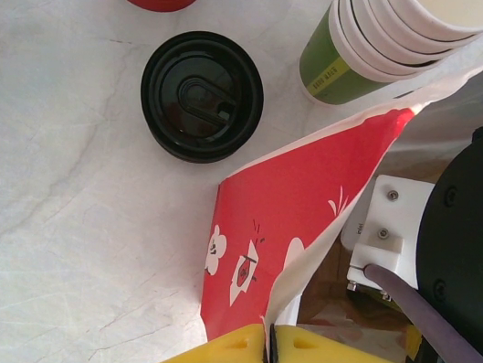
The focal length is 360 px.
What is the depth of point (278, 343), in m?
0.077
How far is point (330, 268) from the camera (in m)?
0.301
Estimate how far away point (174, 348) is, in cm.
30.5
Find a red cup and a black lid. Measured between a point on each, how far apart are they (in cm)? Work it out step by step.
Red cup: pixel (174, 3), depth: about 30.7 cm
Black lid: pixel (201, 83), depth: about 27.2 cm
Difference across the image: about 8.7 cm
Depth difference = 30.7 - 27.2 = 3.5 cm
Total distance = sqrt(difference across the image^2 + depth difference^2) = sqrt(8.7^2 + 3.5^2) = 9.4 cm
